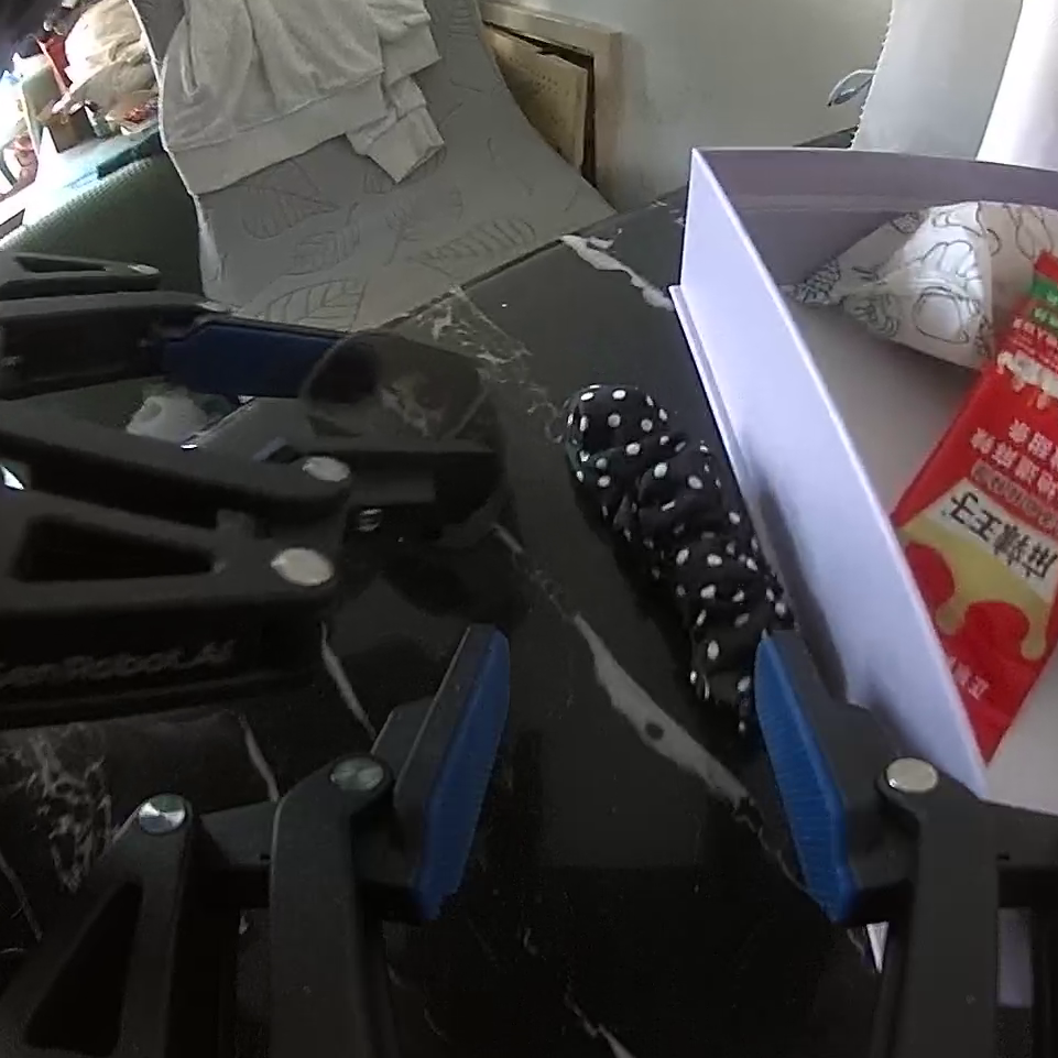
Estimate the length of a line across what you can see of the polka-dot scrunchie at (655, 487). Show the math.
Actual size: about 2.7 cm
Edge pixels: (642, 566), (741, 509)
Size in pixels = sqrt((741 - 642)^2 + (566 - 509)^2) = 114 px
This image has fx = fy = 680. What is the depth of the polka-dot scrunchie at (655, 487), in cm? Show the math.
Distance from the camera = focal length * actual size / size in pixels = 680 * 2.7 / 114 = 16.1 cm
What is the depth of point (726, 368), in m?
0.20
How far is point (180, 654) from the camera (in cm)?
6.6
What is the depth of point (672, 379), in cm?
21.3
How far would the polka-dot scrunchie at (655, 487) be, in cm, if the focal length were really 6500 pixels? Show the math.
Distance from the camera = focal length * actual size / size in pixels = 6500 * 2.7 / 114 = 153.9 cm
